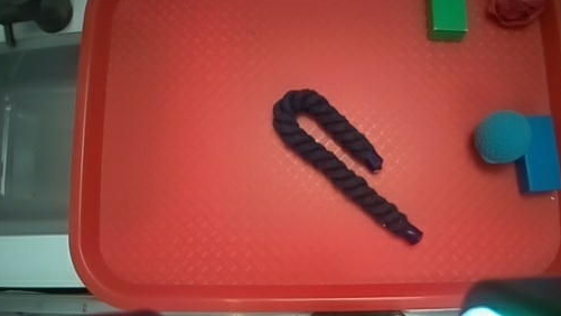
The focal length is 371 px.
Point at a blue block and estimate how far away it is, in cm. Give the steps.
Location: (541, 155)
Edge pixels: (531, 115), (542, 192)
Size in pixels = sqrt((542 - 531)**2 + (192 - 115)**2) = 78 px
Actual size ~ 6.2 cm
Distance = focal length * actual size / size in pixels = 371 * 6.2 / 78 = 29.5 cm
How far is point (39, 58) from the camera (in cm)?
30.3
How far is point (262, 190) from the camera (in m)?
0.30
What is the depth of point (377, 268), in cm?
29.3
